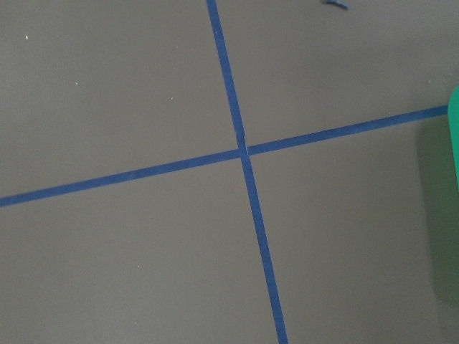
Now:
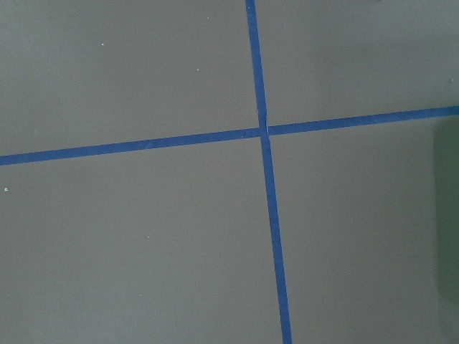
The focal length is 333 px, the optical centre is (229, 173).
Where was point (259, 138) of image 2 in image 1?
[239, 159]
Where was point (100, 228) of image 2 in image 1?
[94, 262]
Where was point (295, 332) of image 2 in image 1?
out of view
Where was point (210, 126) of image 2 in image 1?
[190, 152]
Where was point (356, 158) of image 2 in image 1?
[338, 169]
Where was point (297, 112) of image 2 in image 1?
[275, 129]
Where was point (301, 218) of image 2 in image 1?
[289, 235]
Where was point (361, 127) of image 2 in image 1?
[340, 139]
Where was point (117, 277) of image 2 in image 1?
[116, 307]
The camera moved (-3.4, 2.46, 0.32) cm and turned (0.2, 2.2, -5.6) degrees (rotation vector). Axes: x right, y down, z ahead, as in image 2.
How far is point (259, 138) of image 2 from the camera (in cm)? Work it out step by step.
Same point in image 1: (239, 159)
Lens distortion: small
With the camera's turn undone = (239, 159) rotated by (-0.2, -2.2, 5.6) degrees = (227, 161)
Shift in x = 227 - 259 = -32 px
Pixels from centre = 227 - 229 = -2 px
Depth = (focal length × move right - pixels from centre × move ahead) / shift = (333 × (-3.4) - (-2) × 0.32) / (-32) = (-1132.2 - (-0.64)) / (-32) = -1131.56 / (-32) = 35.4 cm
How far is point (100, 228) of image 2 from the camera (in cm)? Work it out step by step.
Same point in image 1: (94, 262)
Lens distortion: small
With the camera's turn undone = (94, 262) rotated by (-0.2, -2.2, 5.6) degrees = (70, 250)
Shift in x = 70 - 100 = -30 px
Pixels from centre = 70 - 229 = -159 px
Depth = (focal length × move right - pixels from centre × move ahead) / shift = (333 × (-3.4) - (-159) × 0.32) / (-30) = (-1132.2 - (-50.88)) / (-30) = -1081.32 / (-30) = 36.0 cm
